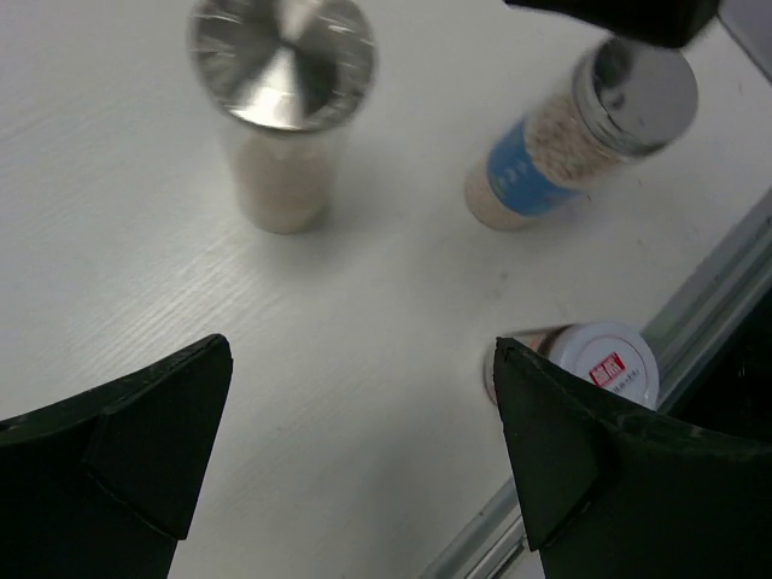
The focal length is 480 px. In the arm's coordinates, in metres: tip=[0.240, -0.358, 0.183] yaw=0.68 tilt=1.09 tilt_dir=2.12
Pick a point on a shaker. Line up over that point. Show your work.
Shaker: pixel (629, 99)
Where the gripper would land: (309, 367)
Gap right in the picture ≈ 0.124 m
Gap up in the picture ≈ 0.113 m
Picture right, in the arm's axes = (cos(yaw), sin(yaw)) = (cos(0.68), sin(0.68)) = (0.778, 0.629)
Picture up, in the arm's axes = (-sin(yaw), cos(yaw)) = (-0.629, 0.778)
Move = gap right × picture right + gap up × picture up = 0.124 × (0.778, 0.629) + 0.113 × (-0.629, 0.778) = (0.025, 0.166) m
New position = tip + move = (0.240, -0.358) + (0.025, 0.166) = (0.265, -0.192) m
Length of the move = √(0.025² + 0.166²) = 0.168 m
Lined up before moving (within 0.02 m)? 0.168 ≥ 0.02, so no
